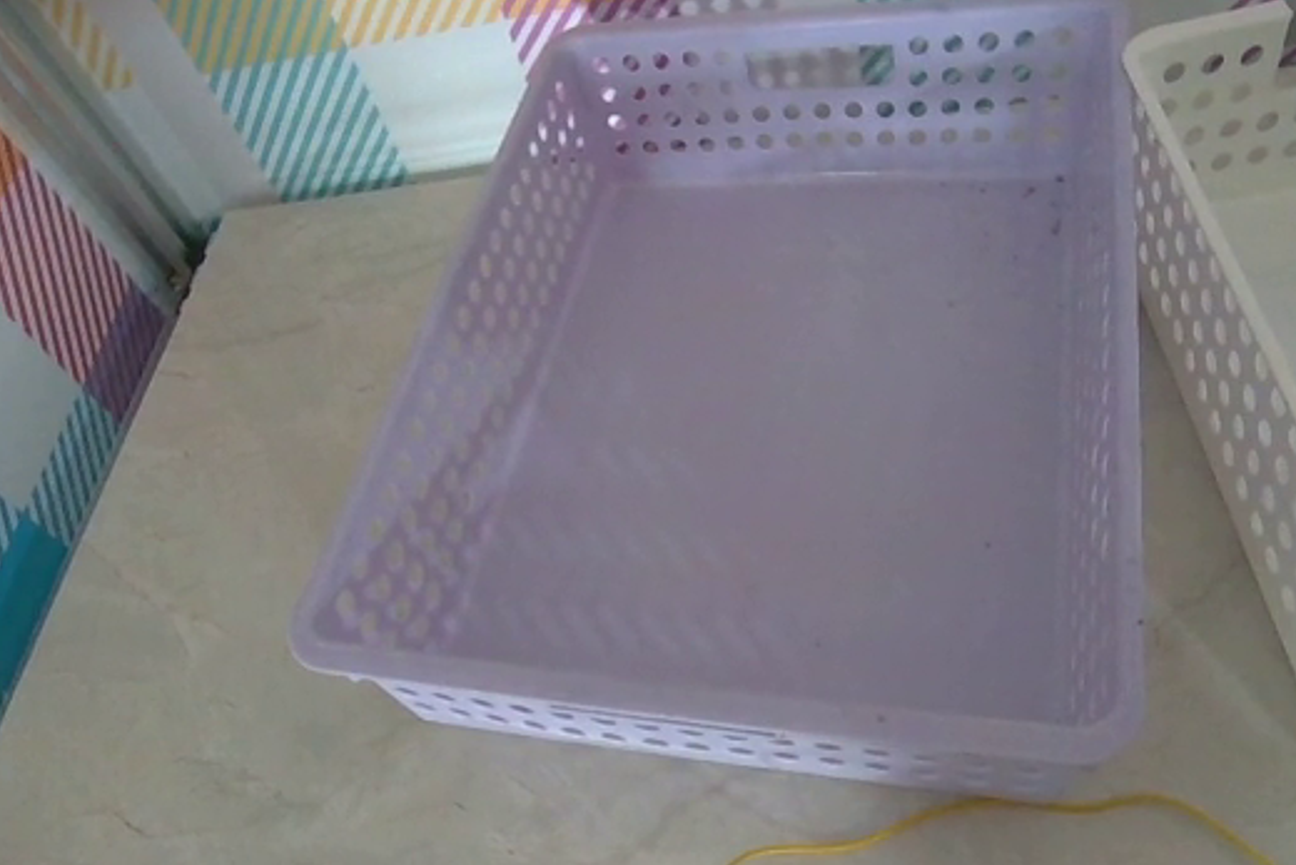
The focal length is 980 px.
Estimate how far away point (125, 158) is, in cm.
56.2
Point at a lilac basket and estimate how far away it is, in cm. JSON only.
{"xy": [753, 462], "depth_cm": 41.1}
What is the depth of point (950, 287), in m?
0.439
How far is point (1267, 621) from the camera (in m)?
0.335
